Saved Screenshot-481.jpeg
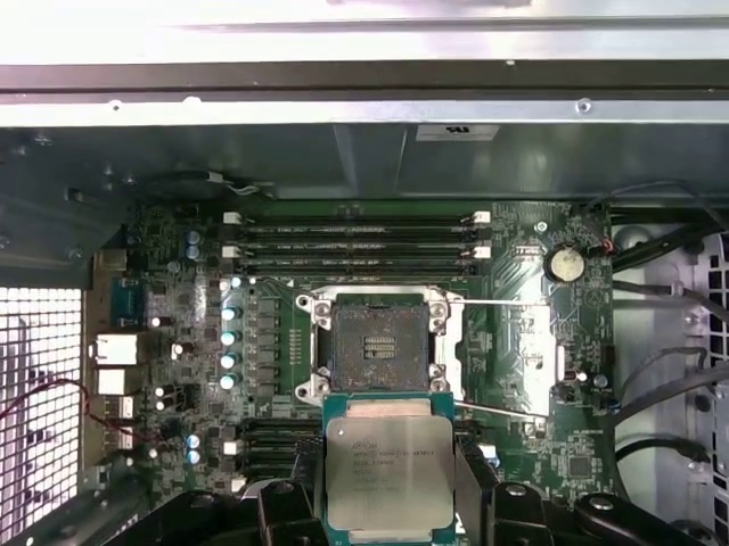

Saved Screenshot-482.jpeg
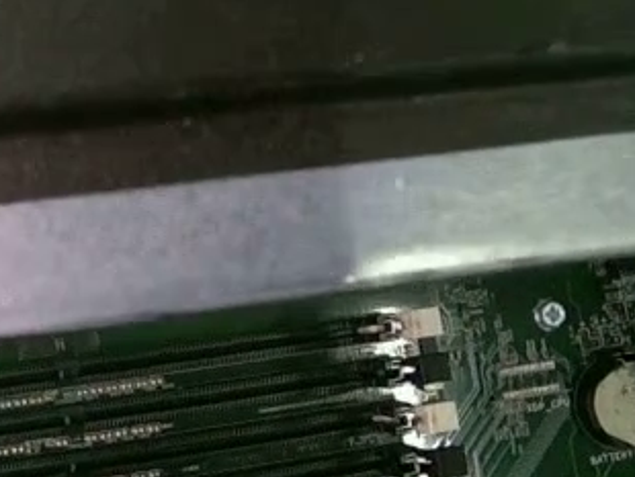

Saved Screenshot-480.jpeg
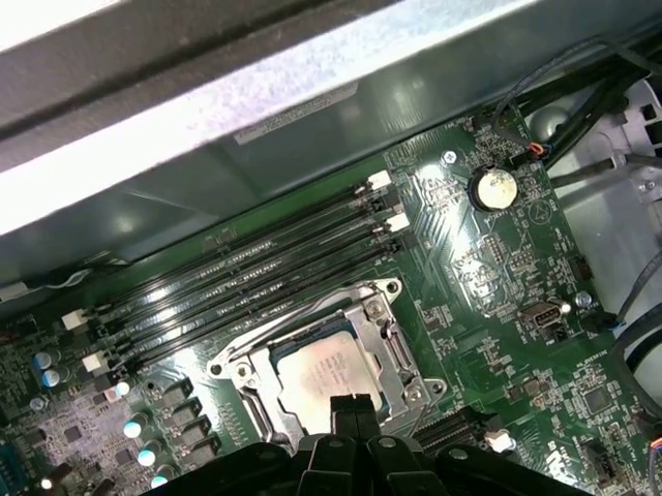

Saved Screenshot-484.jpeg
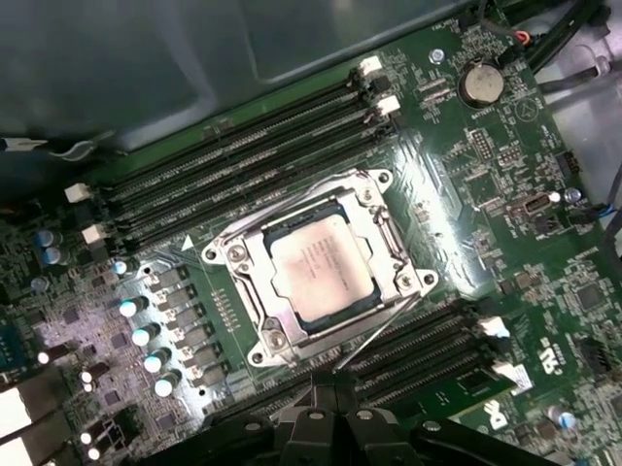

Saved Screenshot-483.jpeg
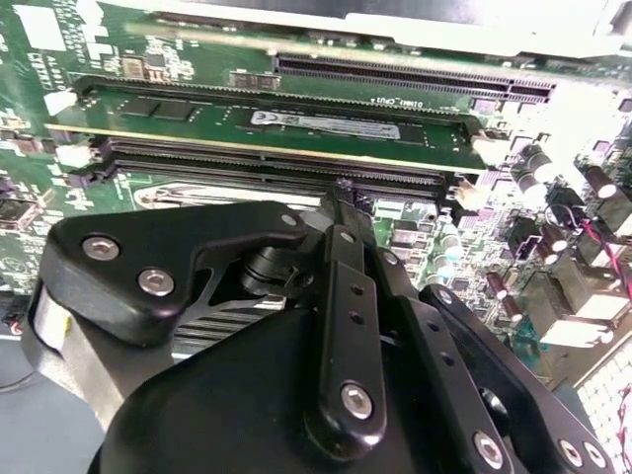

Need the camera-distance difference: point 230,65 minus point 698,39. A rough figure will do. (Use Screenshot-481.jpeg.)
-16 cm.

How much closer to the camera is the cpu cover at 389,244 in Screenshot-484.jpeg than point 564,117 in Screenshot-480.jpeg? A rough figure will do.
3 cm.

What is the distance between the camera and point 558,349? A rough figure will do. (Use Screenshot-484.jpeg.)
20 cm.

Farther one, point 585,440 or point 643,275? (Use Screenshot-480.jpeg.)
Point 585,440.

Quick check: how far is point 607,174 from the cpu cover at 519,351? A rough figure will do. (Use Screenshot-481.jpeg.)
11 cm.

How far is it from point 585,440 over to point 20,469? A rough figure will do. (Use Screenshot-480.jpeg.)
28 cm.

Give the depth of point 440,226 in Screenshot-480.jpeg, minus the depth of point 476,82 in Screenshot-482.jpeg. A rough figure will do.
16 cm.

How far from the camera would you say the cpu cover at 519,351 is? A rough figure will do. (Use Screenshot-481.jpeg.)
27 cm.

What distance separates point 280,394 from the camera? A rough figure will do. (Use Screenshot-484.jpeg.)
19 cm.

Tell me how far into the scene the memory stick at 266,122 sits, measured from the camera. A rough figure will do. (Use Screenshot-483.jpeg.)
12 cm.

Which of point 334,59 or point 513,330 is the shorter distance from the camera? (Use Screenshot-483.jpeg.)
Point 334,59.

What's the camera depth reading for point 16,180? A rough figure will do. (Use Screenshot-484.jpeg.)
17 cm.

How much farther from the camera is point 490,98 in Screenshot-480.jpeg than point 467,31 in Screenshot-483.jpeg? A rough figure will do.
14 cm.

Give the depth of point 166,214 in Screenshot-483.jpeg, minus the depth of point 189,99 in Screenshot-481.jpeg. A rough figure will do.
-4 cm.

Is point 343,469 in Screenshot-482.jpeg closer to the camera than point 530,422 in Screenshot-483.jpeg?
No.

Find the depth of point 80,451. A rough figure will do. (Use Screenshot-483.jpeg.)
20 cm.

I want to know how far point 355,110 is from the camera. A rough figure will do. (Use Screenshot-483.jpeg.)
14 cm.

